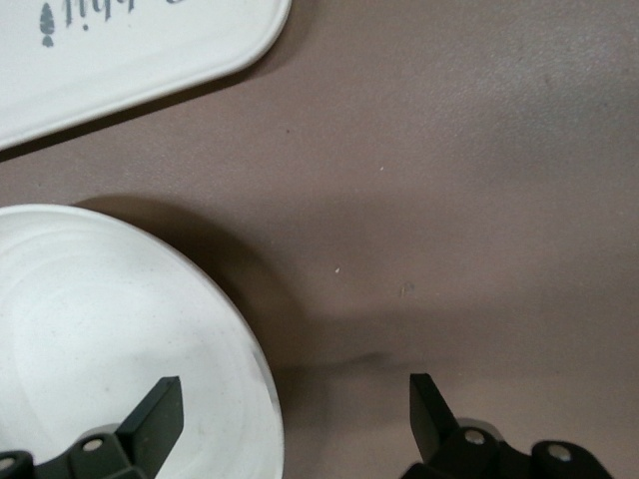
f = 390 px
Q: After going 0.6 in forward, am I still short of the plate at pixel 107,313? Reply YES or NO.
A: YES
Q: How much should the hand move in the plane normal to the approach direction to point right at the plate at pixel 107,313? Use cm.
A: left: 9.6 cm; up: 2.0 cm
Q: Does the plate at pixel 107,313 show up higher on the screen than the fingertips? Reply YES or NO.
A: YES
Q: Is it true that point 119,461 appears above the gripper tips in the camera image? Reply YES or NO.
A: NO
